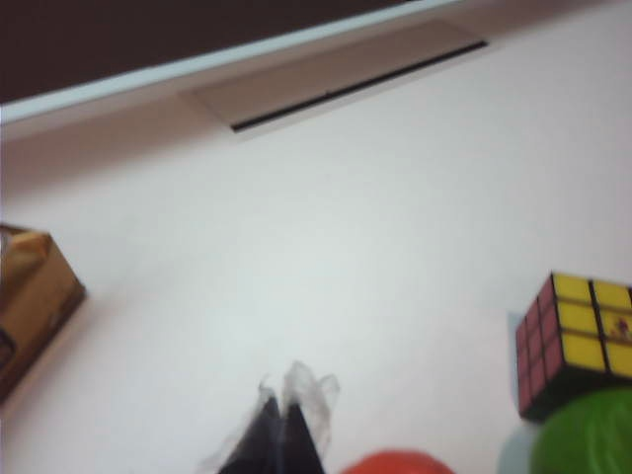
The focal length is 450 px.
Operator: Which would the camera see as farther away: the point at x=585, y=298 or the point at x=73, y=79? Reply in plain English.
Robot: I think the point at x=73, y=79.
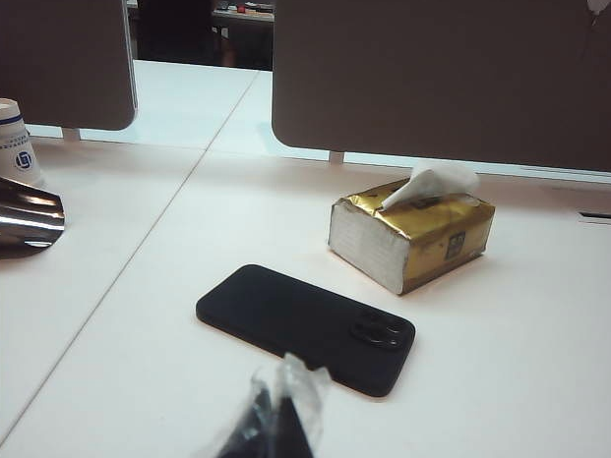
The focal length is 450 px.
Operator: Which would the camera see as farther away: the point at x=95, y=189 or the phone @ x=306, y=327? Reply in plain English.
Robot: I think the point at x=95, y=189.
